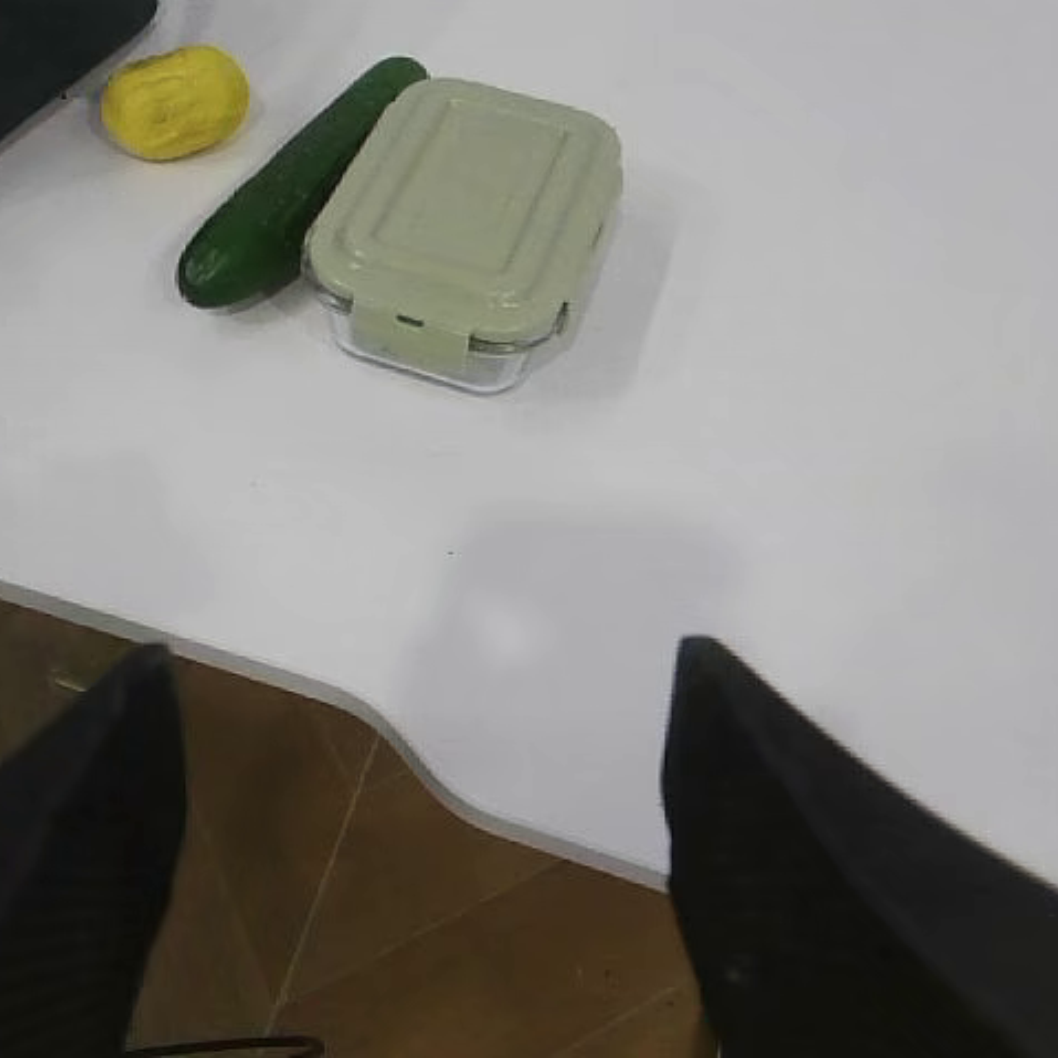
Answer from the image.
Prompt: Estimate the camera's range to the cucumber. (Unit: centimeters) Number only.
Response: 46.0

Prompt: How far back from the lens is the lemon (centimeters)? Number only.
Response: 49.1

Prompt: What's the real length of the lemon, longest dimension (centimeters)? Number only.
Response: 6.7

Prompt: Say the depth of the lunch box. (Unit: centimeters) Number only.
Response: 41.9

